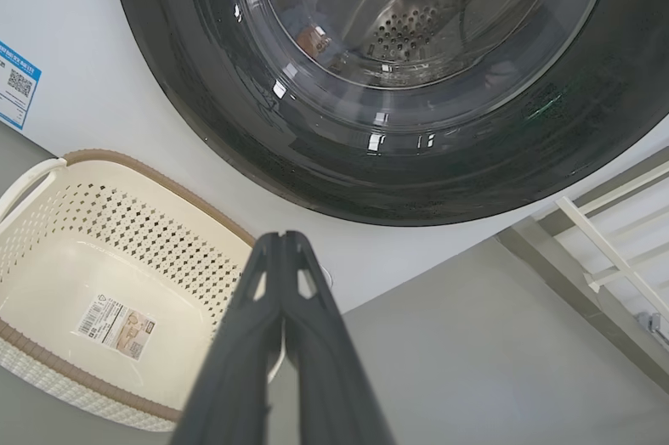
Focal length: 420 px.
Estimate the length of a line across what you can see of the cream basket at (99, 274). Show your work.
Actual size ≈ 22.7 cm
Opposite edges: (48, 392), (146, 167)
Size in pixels = √((146 - 48)² + (392 - 167)²) = 245 px
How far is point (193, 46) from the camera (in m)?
0.359
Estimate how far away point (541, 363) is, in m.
1.038
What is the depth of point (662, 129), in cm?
35.5
